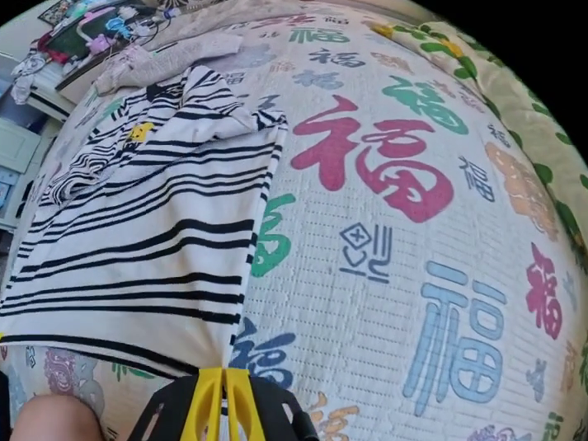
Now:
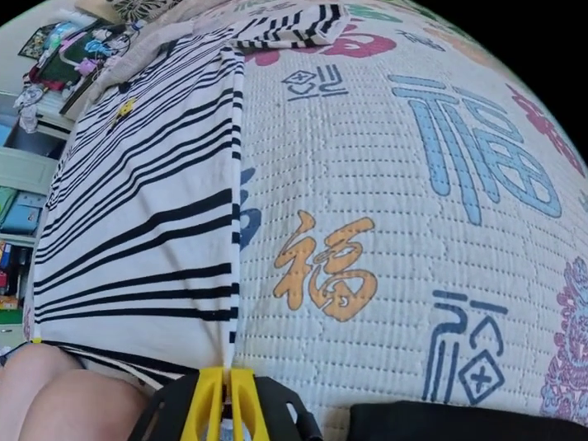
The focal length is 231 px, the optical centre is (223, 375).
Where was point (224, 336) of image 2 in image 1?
moved
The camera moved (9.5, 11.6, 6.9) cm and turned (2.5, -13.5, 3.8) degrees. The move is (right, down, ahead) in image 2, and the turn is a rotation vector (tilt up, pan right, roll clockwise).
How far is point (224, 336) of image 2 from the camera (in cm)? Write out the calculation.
Match in image 1: it moved, so can't triangulate
Depth ≈ 15.9 cm
